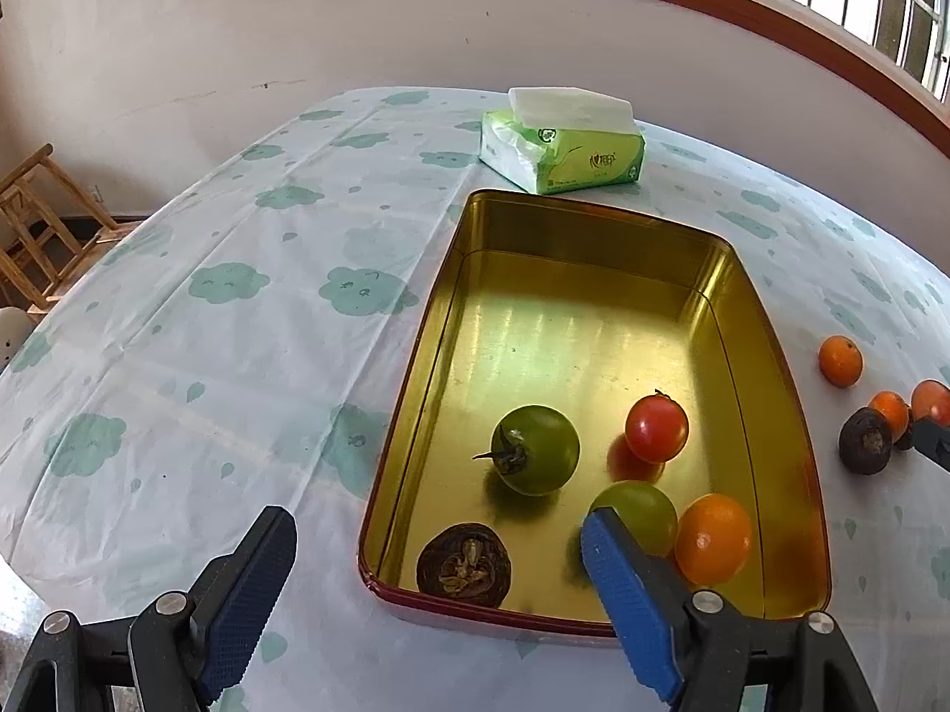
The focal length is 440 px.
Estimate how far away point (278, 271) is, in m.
0.285
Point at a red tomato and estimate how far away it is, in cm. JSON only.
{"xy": [657, 429], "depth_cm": 17.7}
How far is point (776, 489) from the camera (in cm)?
16.0
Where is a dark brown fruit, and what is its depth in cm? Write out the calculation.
Pixel: (465, 564)
Edges: (421, 552), (511, 572)
Apparent size = sqrt((511 - 421)^2 + (572 - 552)^2) = 92 px
Actual size ≈ 3.3 cm
Distance from the camera = focal length * actual size / apparent size = 440 * 3.3 / 92 = 15.8 cm
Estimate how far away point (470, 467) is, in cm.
19.4
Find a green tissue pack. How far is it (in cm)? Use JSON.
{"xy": [562, 152], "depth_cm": 31.8}
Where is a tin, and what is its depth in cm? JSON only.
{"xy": [585, 224], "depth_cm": 25.5}
